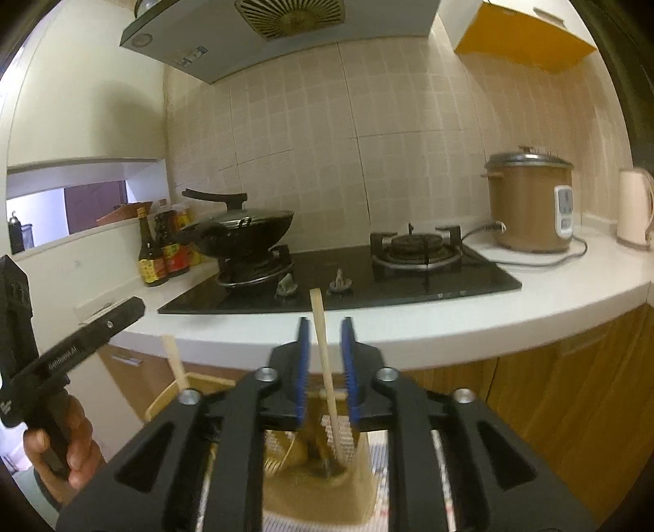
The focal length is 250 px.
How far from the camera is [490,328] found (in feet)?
0.84

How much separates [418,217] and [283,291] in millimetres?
564

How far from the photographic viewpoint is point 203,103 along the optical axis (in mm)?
795

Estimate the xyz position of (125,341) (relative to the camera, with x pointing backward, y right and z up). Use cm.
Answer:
(-41.1, -44.5, -16.8)

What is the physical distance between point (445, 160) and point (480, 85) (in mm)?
359

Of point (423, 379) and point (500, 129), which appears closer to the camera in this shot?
point (423, 379)

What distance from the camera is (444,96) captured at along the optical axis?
0.65 meters

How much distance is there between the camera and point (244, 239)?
1.743 feet

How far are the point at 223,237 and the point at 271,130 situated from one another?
1.711ft

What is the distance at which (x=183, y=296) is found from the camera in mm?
546

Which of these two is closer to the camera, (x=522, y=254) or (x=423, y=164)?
(x=522, y=254)

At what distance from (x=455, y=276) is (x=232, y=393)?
0.43 metres

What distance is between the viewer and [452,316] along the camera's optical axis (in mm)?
303

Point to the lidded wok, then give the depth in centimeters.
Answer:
[245, 233], 51.8 centimeters

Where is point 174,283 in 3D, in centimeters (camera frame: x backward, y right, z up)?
(-71.3, -48.9, -5.7)

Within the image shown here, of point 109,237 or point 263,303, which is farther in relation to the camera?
point 109,237

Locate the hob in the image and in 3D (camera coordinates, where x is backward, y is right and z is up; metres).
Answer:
(368,283), at (-0.454, 0.079, -0.031)

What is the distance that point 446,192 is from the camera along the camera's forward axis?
2.468 ft

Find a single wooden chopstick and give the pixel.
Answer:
(322, 352)

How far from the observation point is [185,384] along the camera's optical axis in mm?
194
